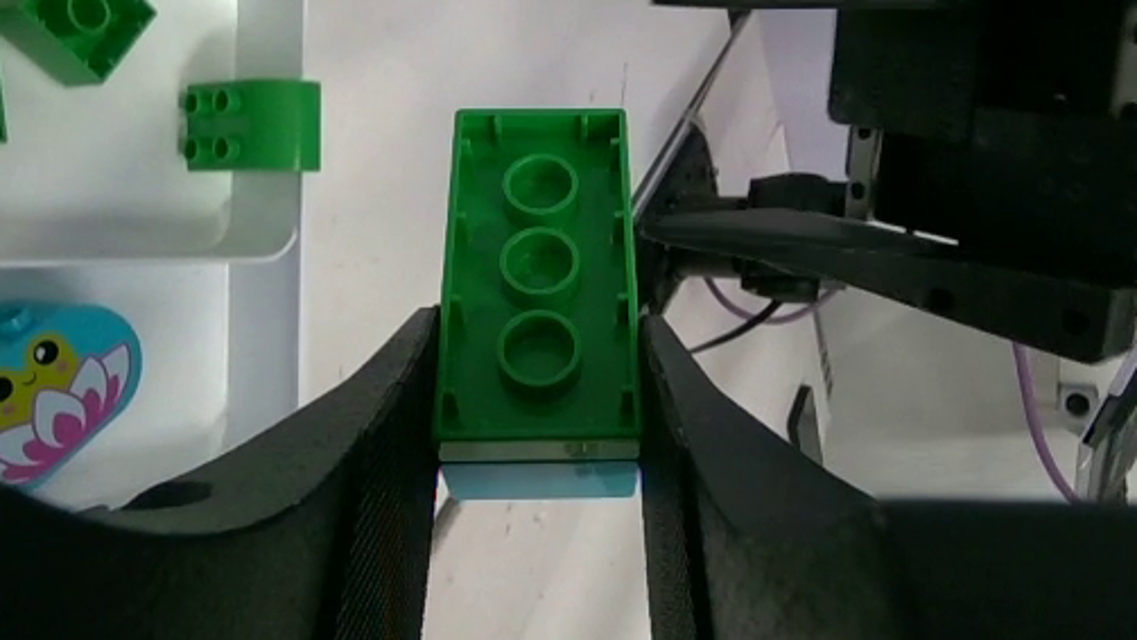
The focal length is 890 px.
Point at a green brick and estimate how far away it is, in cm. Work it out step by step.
Location: (541, 301)
Endpoints: (444, 286), (634, 286)
Apparent span = 634 − 444 = 190 px
Actual span ≈ 3.1 cm
Depth = focal length × actual span ÷ apparent span = 890 × 3.1 ÷ 190 = 14.5 cm
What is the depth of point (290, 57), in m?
0.323
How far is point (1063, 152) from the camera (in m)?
0.228
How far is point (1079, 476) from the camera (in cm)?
76.9
